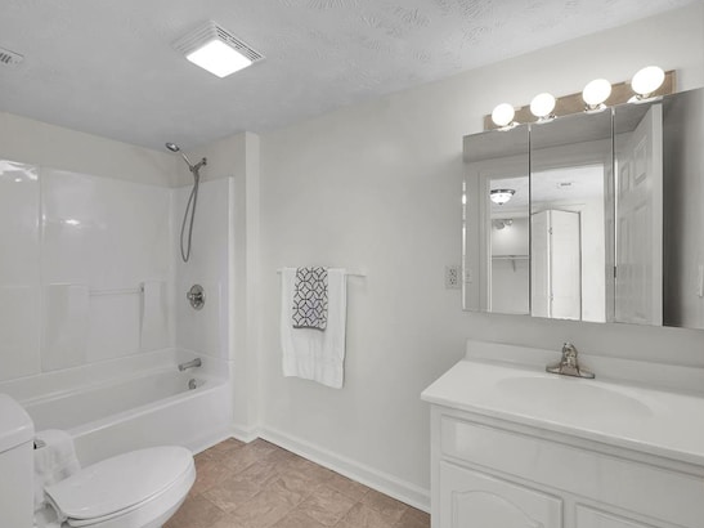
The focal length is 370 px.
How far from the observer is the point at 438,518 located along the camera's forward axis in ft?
4.54

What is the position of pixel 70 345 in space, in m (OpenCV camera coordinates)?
(-1.91, 0.55, 2.43)

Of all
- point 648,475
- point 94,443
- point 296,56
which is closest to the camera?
point 648,475

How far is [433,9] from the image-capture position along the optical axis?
54.6 inches

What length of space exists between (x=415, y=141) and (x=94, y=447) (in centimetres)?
242

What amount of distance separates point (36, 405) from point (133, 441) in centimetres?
71

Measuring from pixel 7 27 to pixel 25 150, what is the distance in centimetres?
115

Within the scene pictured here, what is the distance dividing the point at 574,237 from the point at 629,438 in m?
0.81

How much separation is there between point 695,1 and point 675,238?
34.2 inches

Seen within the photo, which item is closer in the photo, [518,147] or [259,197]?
[518,147]

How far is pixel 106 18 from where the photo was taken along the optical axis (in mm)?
1360

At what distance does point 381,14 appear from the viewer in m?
1.41

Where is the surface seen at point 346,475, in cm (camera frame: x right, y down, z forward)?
(-4, 127, 223)

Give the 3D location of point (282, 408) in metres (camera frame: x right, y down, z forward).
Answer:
(-0.49, 1.01, 2.57)

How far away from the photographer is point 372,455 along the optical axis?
2.16 m

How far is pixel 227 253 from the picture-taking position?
271cm

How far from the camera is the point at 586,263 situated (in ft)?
5.11

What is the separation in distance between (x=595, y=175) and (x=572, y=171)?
0.27 ft

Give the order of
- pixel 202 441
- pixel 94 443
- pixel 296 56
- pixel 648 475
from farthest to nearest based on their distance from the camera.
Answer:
pixel 202 441 > pixel 94 443 > pixel 296 56 > pixel 648 475

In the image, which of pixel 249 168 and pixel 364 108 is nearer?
pixel 364 108

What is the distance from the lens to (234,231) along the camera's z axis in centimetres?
269

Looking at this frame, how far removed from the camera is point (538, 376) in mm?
1575

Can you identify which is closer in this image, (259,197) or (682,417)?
(682,417)
